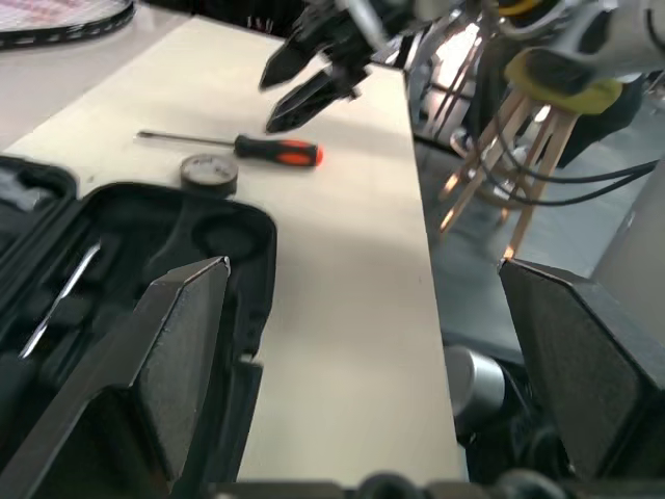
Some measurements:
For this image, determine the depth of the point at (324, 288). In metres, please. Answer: Approx. 0.304 meters.
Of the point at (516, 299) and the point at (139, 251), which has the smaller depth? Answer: The point at (516, 299).
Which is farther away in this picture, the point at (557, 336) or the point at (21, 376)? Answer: The point at (21, 376).
